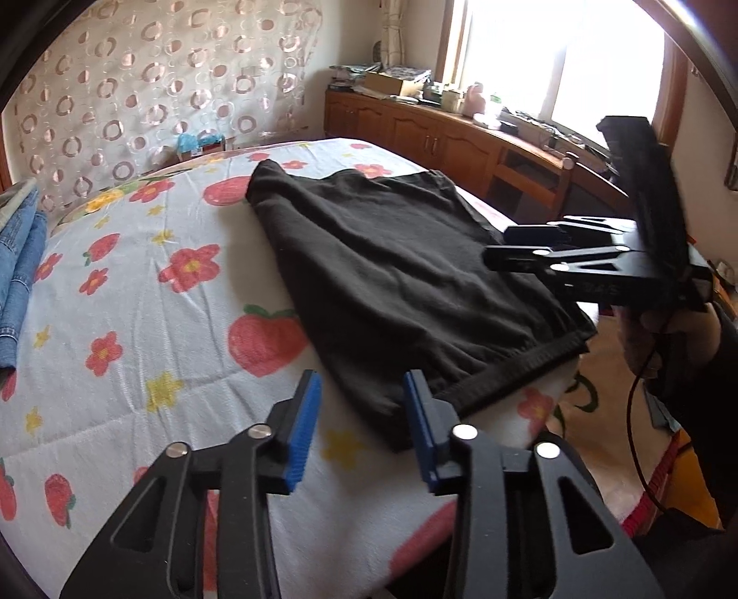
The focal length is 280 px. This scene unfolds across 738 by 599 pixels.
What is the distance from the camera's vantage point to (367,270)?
19.4 cm

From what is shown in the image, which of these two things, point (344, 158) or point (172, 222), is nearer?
point (172, 222)

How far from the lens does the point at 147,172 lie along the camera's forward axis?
1.299 meters

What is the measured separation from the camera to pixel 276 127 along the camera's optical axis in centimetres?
163.3

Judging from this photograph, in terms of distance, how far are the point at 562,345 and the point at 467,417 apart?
3.77 inches

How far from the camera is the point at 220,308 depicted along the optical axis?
17.2 centimetres

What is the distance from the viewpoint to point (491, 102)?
110.0cm

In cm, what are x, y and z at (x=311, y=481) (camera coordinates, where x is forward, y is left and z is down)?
(11.1, 2.3, 7.7)

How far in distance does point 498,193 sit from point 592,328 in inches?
49.62

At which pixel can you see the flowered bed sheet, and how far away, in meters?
(139, 286), 0.174 meters

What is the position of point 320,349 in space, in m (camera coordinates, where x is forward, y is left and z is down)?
(0.160, 0.023, 0.021)

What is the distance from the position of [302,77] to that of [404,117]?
0.866m

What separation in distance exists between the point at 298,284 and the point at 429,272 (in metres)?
0.092

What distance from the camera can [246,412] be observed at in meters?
0.130

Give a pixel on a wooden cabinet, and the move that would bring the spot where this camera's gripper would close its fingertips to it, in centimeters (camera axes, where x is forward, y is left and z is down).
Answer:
(443, 138), offset (105.4, -40.2, -88.6)

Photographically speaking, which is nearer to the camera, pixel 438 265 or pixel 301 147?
pixel 438 265

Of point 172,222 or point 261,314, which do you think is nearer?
point 261,314

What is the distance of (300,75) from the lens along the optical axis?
4.700 ft

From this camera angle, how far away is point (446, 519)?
10.2 cm
